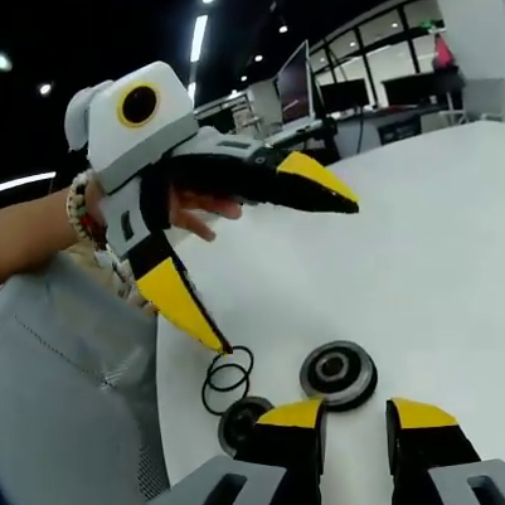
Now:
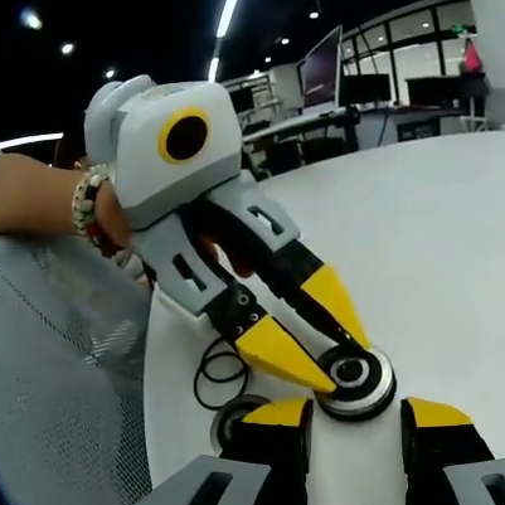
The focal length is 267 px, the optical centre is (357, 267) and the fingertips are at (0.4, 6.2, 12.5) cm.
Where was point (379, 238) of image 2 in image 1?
[361, 243]
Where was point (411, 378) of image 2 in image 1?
[397, 378]
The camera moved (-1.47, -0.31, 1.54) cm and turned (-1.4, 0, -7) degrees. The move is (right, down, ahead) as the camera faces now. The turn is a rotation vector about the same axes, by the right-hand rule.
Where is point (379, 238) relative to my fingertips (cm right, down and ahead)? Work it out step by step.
In image 1: (361, 243)
Lens distortion: small
Without the rotation = (361, 243) rotated by (1.4, 0, 7) degrees = (364, 237)
Parallax in x = 364 - 379 = -15 px
Pixels from centre = 364 - 357 = 7 px
Depth = (focal length * move right - pixels from centre * move ahead) / parallax = (267 * (-1.47) - 7 * 1.54) / (-15) = (-392.49 - 10.78) / (-15) = -403.27 / (-15) = 26.9 cm
Right of the camera = (x - centre x) * depth / focal length = (379 - 357) * 26.9 / 267 = 2.2 cm
Down from the camera = (y - centre y) * depth / focal length = (238 - 267) * 26.9 / 267 = -2.9 cm
From the fingertips = (right, down, depth) - fingertips = (2.2, -2.9, 26.9) - (0.4, 6.2, 12.5) = (1.8, -9.1, 14.4) cm
Would closing now pinch that exact spot? no
